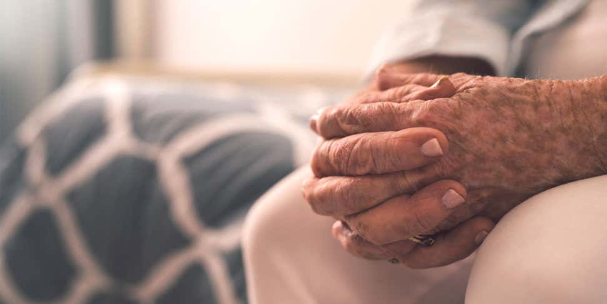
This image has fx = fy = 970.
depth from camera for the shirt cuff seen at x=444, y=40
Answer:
24.4 inches
